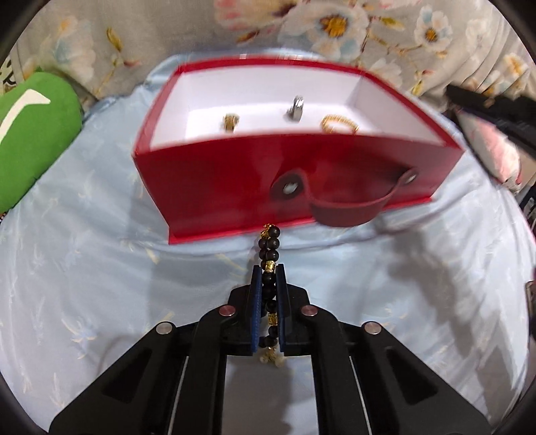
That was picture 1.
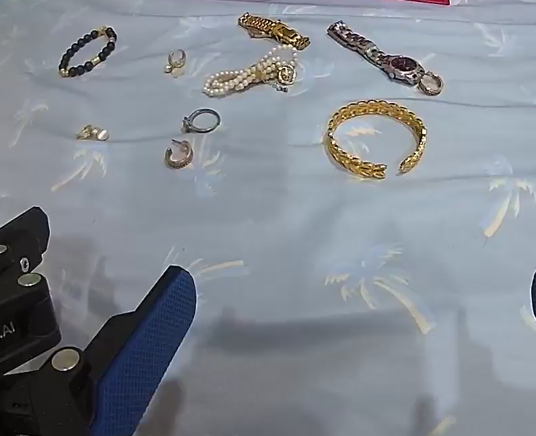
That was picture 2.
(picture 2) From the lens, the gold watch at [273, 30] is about 30.8 cm away.
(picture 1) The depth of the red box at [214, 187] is 12.7 cm.
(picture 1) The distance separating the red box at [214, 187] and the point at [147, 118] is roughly 7.4 cm.
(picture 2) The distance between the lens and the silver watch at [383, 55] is 28.0 cm.
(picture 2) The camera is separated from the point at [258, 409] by 16.7 cm.
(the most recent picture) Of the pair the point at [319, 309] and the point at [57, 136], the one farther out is the point at [57, 136].
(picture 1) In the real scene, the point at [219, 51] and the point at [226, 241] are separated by 42.0 cm, point to point.
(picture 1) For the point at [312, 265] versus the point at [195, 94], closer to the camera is the point at [312, 265].
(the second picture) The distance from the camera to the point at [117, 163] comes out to 25.8 cm.
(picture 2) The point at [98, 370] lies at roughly 7.7 cm from the camera.
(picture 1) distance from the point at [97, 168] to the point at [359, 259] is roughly 33.1 cm
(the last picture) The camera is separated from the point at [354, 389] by 16.5 cm.
